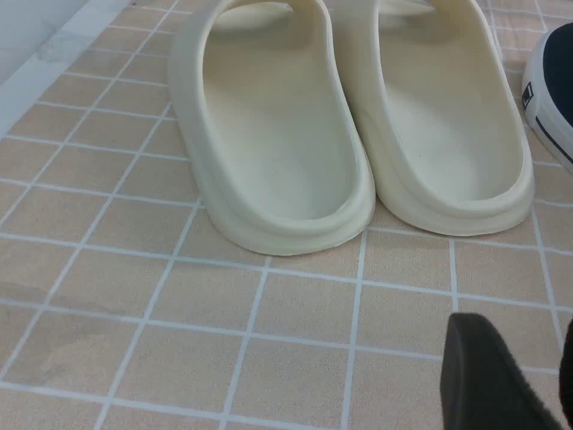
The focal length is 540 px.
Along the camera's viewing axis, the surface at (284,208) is 27.9 centimeters out.
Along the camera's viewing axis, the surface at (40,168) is 33.1 centimeters out.
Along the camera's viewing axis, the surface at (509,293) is 26.3 centimeters out.
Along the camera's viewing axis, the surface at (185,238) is 29.0 centimeters out.
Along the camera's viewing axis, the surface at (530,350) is 24.0 centimeters out.
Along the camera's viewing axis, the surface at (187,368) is 23.4 centimeters out.
